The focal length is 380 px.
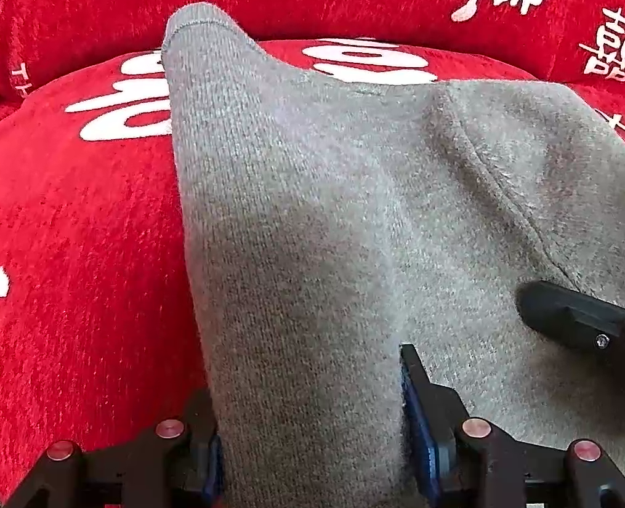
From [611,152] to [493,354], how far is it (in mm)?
103

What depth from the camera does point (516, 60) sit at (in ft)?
1.458

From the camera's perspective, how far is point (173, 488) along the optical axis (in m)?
0.061

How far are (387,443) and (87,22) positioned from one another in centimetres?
45.7

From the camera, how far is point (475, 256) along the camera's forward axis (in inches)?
5.32

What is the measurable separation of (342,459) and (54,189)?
237 millimetres

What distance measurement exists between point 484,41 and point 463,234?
1.402 ft

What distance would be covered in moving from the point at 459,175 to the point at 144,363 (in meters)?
0.158

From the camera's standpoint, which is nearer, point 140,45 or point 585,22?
point 140,45

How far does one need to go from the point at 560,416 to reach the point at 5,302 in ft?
0.850

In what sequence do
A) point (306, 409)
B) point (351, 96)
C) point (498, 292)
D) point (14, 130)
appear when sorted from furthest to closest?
point (14, 130) → point (351, 96) → point (498, 292) → point (306, 409)

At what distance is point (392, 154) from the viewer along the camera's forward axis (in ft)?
0.528

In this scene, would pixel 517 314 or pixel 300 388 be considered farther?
pixel 517 314

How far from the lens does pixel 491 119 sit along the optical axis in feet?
0.515

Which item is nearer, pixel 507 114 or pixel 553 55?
pixel 507 114

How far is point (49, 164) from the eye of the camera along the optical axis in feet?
0.736

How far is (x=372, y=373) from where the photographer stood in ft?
0.290

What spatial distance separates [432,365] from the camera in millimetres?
112

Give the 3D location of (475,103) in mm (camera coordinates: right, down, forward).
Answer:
(79, -74, 163)

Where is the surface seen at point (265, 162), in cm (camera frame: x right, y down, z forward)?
(-1.3, -2.5, 10.3)

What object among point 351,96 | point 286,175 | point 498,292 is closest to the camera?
point 286,175

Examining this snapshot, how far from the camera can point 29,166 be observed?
0.225 meters

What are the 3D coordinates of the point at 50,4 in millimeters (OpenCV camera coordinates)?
(-287, -271, 272)
